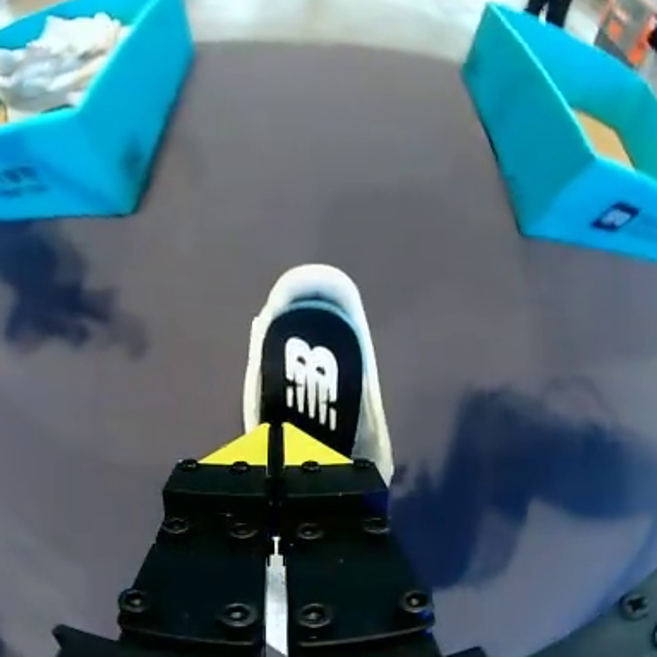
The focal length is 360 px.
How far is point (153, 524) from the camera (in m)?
0.240
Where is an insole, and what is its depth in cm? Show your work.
Pixel: (313, 367)
Edge pixels: (262, 373), (361, 381)
Span in pixels = sqrt((361 - 262)^2 + (381 - 373)^2) = 99 px
Physical span ≈ 5.5 cm
Distance from the camera = focal length * physical span / span in pixels = 360 * 5.5 / 99 = 20.0 cm
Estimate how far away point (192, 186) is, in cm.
35.0
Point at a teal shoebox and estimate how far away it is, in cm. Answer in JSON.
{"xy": [76, 162], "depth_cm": 25.8}
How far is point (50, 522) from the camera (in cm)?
23.4
